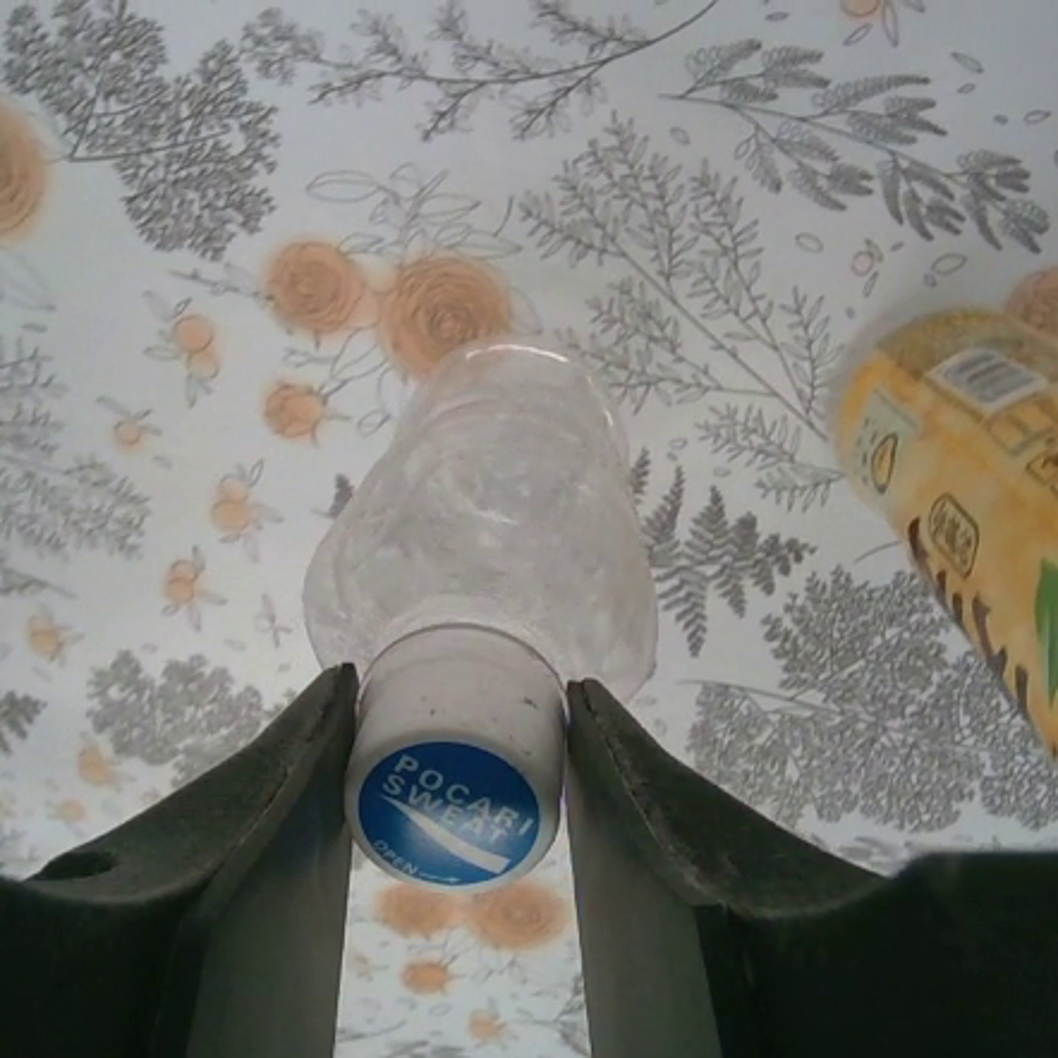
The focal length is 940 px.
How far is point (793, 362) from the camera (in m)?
0.280
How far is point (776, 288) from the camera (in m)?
0.272
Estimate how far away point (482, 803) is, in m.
0.116
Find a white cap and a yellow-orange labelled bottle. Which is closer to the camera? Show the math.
White cap: pixel (455, 771), depth ≈ 11.5 cm
Yellow-orange labelled bottle: pixel (1056, 496), depth ≈ 15.9 cm
Depths: 11.5 < 15.9
Closer: white cap
